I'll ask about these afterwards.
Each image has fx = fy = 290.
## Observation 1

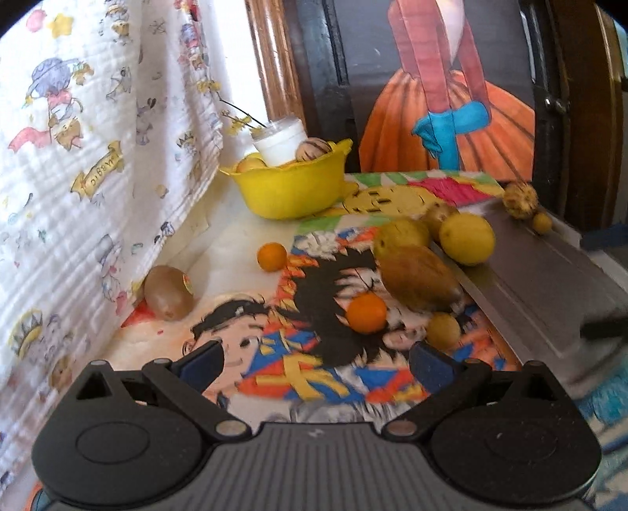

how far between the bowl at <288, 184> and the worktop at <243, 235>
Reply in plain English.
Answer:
10.8 cm
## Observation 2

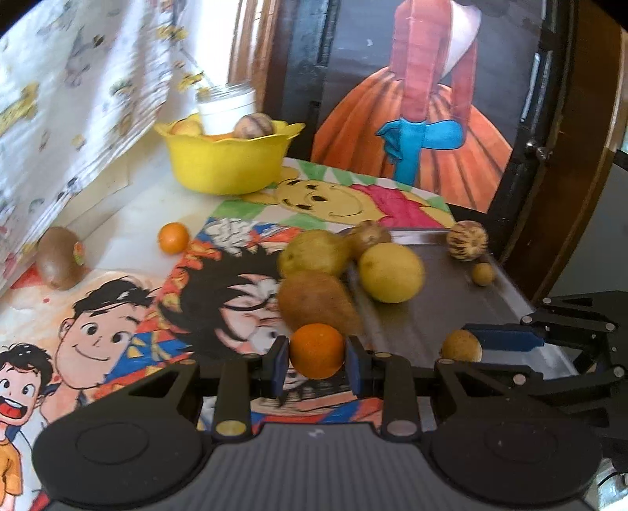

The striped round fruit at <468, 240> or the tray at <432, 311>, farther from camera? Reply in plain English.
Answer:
That would be the striped round fruit.
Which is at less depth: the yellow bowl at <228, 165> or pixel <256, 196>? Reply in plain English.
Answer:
The yellow bowl at <228, 165>, I think.
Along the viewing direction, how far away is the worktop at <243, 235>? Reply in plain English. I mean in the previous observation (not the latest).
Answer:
The camera is 44.0 cm from the worktop at <243, 235>.
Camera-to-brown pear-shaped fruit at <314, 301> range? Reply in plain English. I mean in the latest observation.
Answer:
It's about 19.5 cm away.
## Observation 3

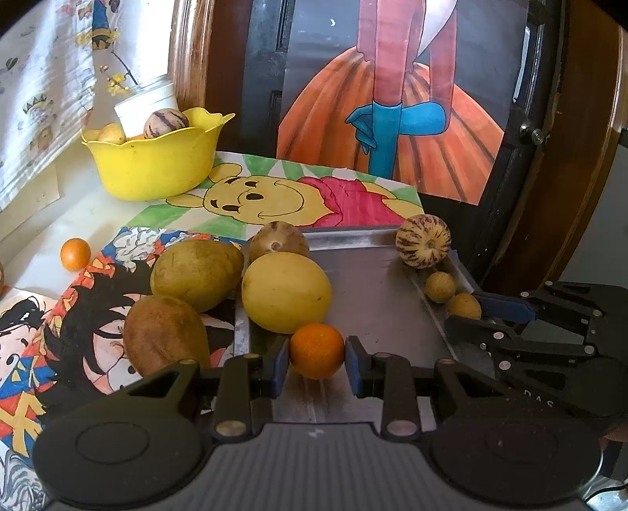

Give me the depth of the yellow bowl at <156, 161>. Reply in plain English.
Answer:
27.7 cm.
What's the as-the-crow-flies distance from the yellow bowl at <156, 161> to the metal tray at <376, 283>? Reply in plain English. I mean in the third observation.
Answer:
Roughly 27.1 cm in a straight line.
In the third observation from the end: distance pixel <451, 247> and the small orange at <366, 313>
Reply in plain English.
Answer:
It comes to 11.9 cm.
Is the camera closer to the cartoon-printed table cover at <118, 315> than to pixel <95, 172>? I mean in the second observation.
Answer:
Yes
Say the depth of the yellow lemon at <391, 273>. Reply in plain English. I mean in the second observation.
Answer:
That's 24.1 cm.
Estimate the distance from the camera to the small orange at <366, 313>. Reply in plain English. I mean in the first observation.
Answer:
22.3 cm.
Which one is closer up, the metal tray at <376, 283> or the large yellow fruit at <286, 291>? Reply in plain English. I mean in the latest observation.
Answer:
The large yellow fruit is nearer the lens.
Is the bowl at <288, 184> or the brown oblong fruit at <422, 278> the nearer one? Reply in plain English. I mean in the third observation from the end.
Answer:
The brown oblong fruit is in front.
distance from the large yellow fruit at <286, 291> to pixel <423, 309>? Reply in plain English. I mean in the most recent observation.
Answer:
About 12.4 cm.
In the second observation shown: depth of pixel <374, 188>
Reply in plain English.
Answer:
It's roughly 51.1 cm from the lens.
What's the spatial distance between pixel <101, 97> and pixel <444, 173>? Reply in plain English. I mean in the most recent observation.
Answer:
~78.8 cm
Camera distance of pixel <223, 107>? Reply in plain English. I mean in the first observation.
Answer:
Roughly 42.6 cm from the viewpoint.
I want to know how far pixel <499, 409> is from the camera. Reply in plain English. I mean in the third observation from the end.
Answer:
5.6 cm, roughly.
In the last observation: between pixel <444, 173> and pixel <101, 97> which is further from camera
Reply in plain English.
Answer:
Pixel <444, 173>, it's more distant.
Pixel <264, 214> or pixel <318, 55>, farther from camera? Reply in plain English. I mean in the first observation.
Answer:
Pixel <318, 55> sits farther back.
